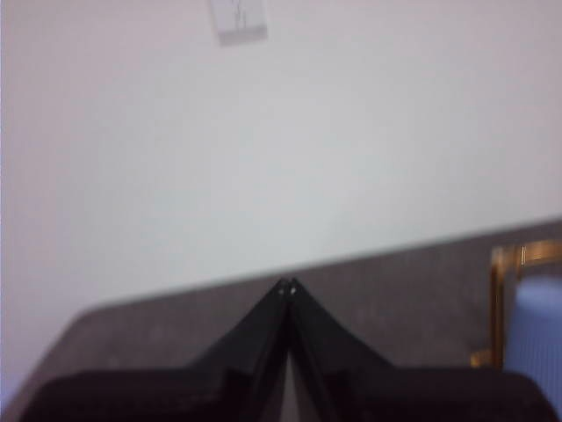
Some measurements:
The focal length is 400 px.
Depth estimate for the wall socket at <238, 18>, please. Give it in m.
Roughly 0.675 m.
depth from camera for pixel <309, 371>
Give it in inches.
Roughly 3.4 in.
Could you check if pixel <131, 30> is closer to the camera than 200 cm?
Yep.
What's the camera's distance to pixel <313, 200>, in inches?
Roughly 30.7 in.
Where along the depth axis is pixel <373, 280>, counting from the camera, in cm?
Roughly 71.4 cm.
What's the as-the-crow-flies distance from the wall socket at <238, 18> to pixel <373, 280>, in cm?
Roughly 50.9 cm.
